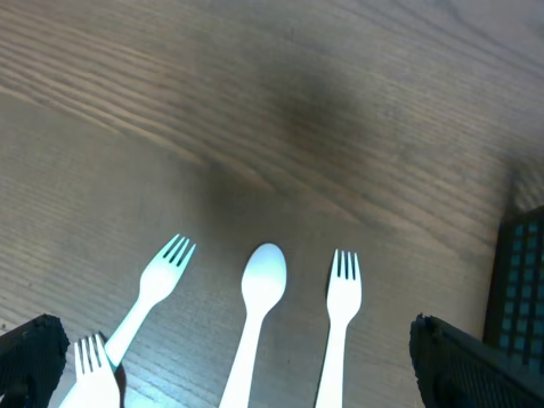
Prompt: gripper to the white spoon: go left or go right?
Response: Right

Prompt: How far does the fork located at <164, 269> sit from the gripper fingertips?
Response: About 19.0 cm

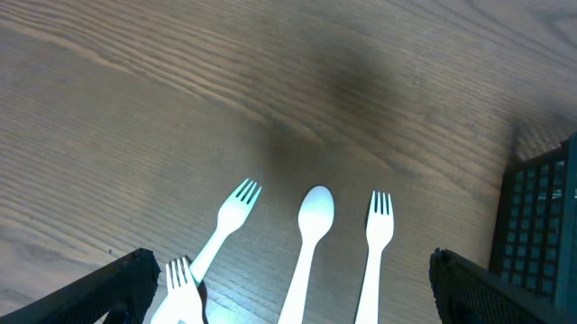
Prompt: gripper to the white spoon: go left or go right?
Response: Right

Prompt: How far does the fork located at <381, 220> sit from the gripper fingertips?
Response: About 20.9 cm

